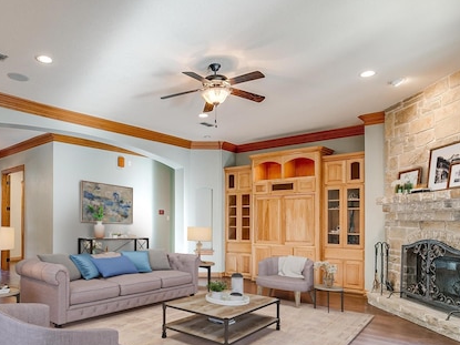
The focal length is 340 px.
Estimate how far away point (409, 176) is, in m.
4.71
